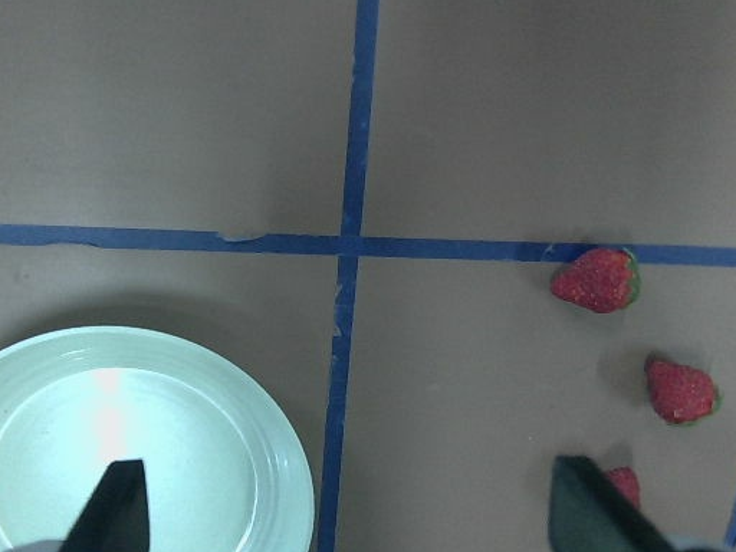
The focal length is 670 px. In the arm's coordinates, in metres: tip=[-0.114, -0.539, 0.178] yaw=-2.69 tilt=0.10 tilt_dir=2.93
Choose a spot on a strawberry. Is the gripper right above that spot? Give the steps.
Strawberry: at (598, 281)
Going straight down, the gripper lands at: (301, 297)
Gap right in the picture ≈ 0.139 m
Gap up in the picture ≈ 0.009 m
Picture right, in the arm's axes = (cos(yaw), sin(yaw)) = (cos(-2.69), sin(-2.69)) = (-0.900, -0.436)
Picture up, in the arm's axes = (-sin(yaw), cos(yaw)) = (0.436, -0.900)
Move = gap right × picture right + gap up × picture up = 0.139 × (-0.900, -0.436) + 0.009 × (0.436, -0.900) = (-0.121, -0.069) m
New position = tip + move = (-0.114, -0.539) + (-0.121, -0.069) = (-0.235, -0.608) m
Length of the move = √((-0.121)² + (-0.069)²) = 0.139 m
Lined up (within 0.02 m)? 0.139 ≥ 0.02, so no
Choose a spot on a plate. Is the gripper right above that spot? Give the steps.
Plate: at (15, 449)
Going straight down, the gripper lands at: (301, 297)
Gap right in the picture ≈ -0.146 m
Gap up in the picture ≈ -0.072 m
Picture right, in the arm's axes = (cos(yaw), sin(yaw)) = (cos(-2.69), sin(-2.69)) = (-0.900, -0.436)
Picture up, in the arm's axes = (-sin(yaw), cos(yaw)) = (0.436, -0.900)
Move = gap right × picture right + gap up × picture up = -0.146 × (-0.900, -0.436) + (-0.072) × (0.436, -0.900) = (0.100, 0.128) m
New position = tip + move = (-0.114, -0.539) + (0.100, 0.128) = (-0.014, -0.411) m
Length of the move = √(0.100² + 0.128²) = 0.162 m
Lined up (within 0.02 m)? 0.162 ≥ 0.02, so no
